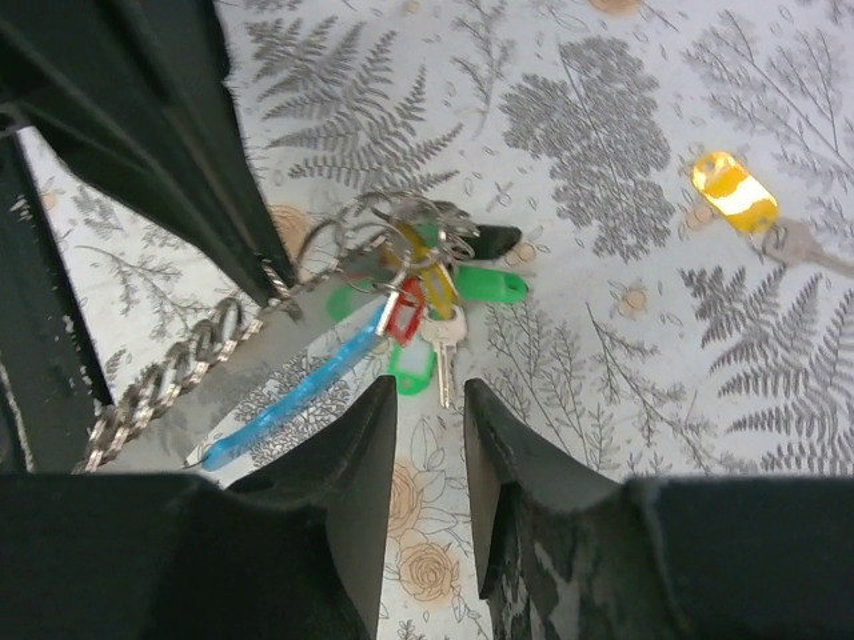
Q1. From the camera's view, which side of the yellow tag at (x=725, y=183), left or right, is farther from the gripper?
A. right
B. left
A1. A

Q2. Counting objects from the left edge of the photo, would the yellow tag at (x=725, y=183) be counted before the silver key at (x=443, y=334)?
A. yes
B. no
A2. B

